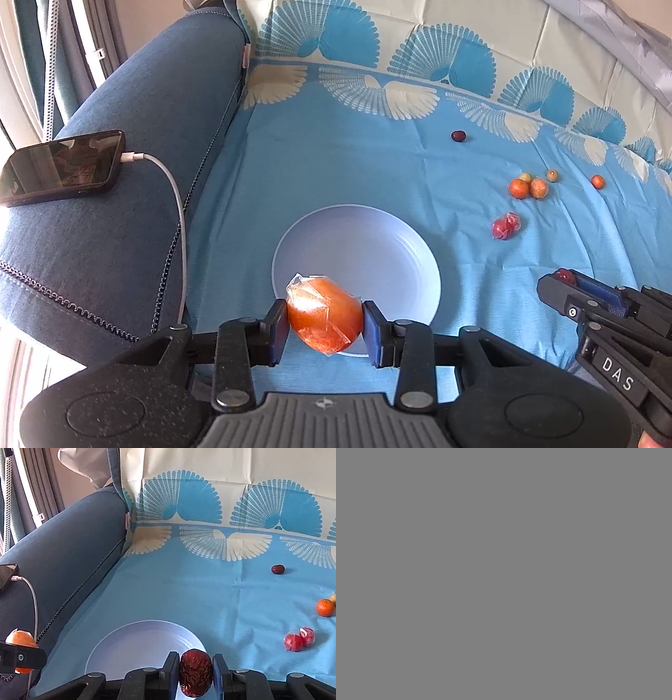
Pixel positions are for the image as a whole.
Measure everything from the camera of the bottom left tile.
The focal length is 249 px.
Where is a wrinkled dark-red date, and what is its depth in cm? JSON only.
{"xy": [195, 672], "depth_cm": 12.7}
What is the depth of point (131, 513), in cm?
71.4
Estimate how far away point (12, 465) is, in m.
0.571
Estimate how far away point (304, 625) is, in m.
0.442
